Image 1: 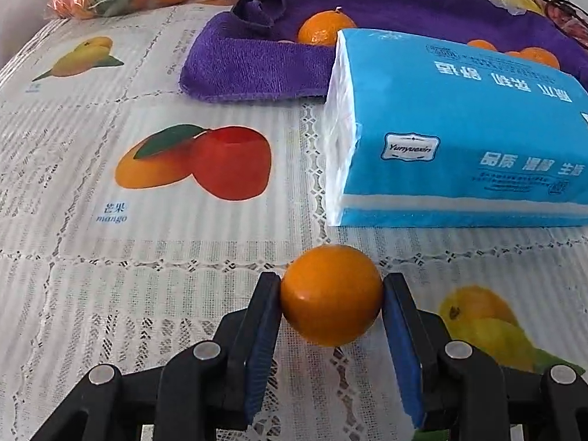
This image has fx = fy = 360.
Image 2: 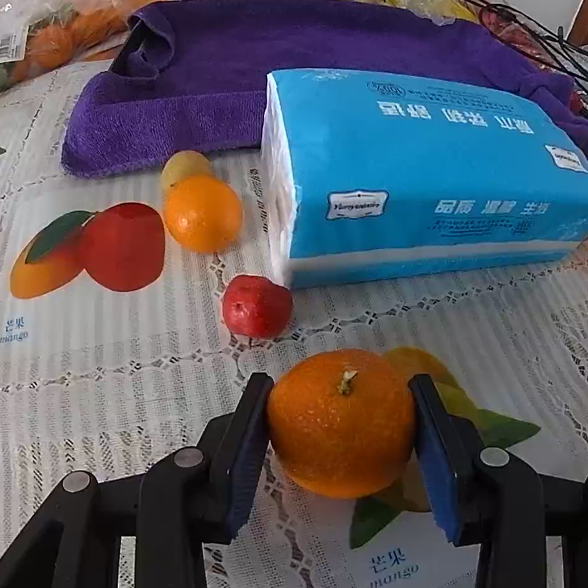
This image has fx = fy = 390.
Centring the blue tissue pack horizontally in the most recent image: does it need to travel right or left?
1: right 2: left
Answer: 2
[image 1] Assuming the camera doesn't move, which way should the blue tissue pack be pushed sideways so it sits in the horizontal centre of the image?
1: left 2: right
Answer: 1
